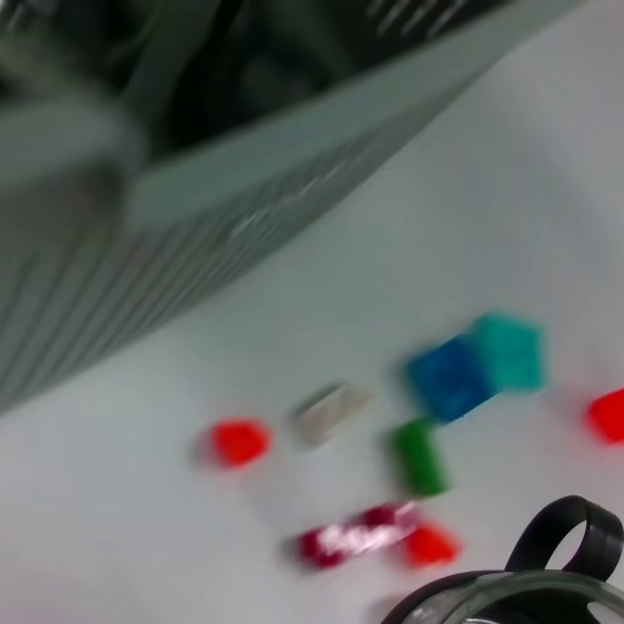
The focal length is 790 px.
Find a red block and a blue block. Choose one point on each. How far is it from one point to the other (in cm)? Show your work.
Red block: at (609, 410), depth: about 38.8 cm
Blue block: at (447, 376), depth: about 35.6 cm
Difference in the image plane: about 8.9 cm
Depth difference = 38.8 - 35.6 = 3.2 cm
Distance = sqrt(difference in the image plane^2 + depth difference^2) = sqrt(8.9^2 + 3.2^2) = 9.5 cm
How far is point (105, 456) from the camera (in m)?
0.29
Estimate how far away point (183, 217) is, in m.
0.15
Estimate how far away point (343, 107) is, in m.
0.17
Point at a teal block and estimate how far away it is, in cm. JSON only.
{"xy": [507, 341], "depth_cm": 37.8}
